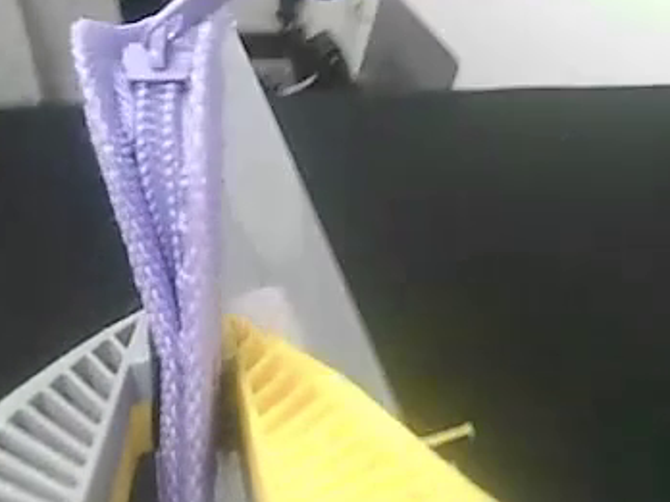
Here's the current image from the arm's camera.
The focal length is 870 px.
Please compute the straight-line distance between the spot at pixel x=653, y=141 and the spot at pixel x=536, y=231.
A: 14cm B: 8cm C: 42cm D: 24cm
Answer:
A: 14cm
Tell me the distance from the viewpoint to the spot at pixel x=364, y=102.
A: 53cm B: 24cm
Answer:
A: 53cm
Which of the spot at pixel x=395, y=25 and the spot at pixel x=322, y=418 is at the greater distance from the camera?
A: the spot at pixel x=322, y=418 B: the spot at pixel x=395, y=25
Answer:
B: the spot at pixel x=395, y=25
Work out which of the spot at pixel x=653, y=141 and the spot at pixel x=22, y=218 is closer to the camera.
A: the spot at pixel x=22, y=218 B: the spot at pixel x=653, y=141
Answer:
A: the spot at pixel x=22, y=218
